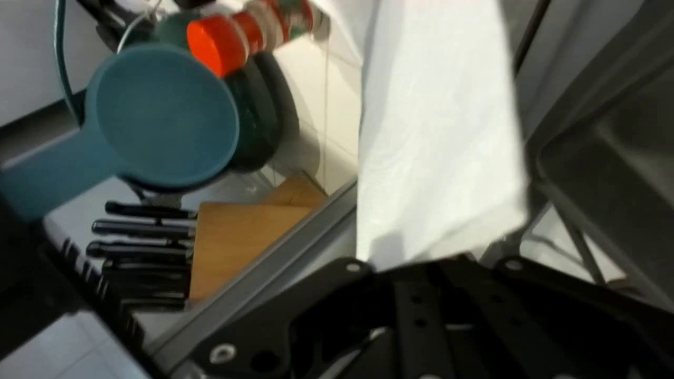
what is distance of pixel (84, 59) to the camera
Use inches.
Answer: 29.1 inches.
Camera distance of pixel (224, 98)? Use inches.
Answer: 8.6 inches.
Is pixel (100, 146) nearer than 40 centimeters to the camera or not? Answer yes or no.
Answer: Yes.
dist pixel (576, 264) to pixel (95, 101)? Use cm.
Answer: 39.2 centimeters.
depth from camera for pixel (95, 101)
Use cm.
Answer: 17.8 centimeters.
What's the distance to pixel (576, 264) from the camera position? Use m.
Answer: 0.357 meters.
